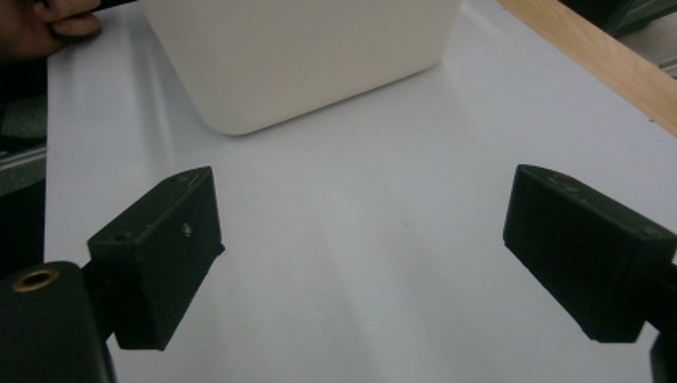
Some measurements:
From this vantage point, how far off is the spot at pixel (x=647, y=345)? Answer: 0.206 m.
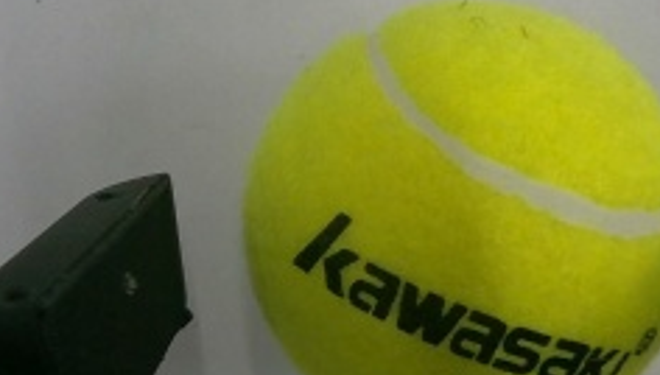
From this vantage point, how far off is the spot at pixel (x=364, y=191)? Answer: 0.066 m.
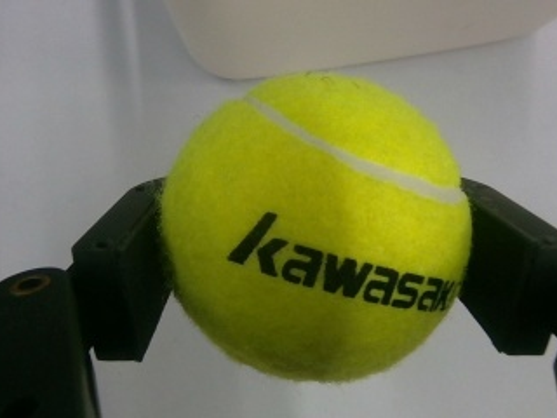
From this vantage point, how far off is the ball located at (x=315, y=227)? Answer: 0.065 m.
